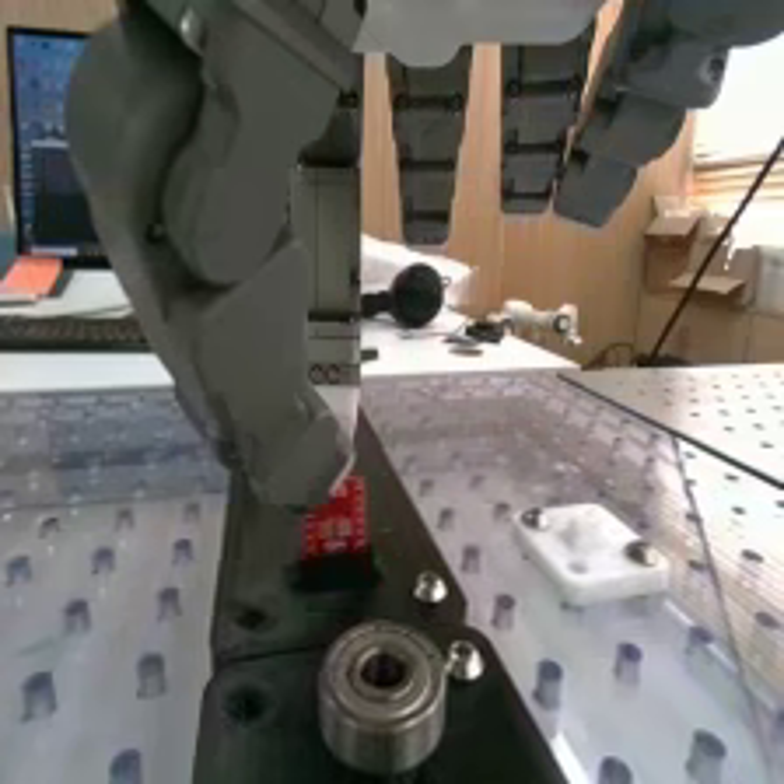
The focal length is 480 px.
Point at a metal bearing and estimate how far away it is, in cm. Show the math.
Position in the image: (383, 698)
Edges: (321, 685), (445, 710)
Apparent size = sqrt((445 - 321)^2 + (710 - 685)^2) = 126 px
True size ≈ 2.2 cm
Depth = focal length * true size / apparent size = 480 * 2.2 / 126 = 8.4 cm
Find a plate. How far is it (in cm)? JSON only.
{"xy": [281, 656], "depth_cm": 11.6}
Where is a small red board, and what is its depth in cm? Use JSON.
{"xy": [337, 519], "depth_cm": 14.6}
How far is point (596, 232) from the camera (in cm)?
303.3
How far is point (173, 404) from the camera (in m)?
0.309
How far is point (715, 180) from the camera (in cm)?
295.5
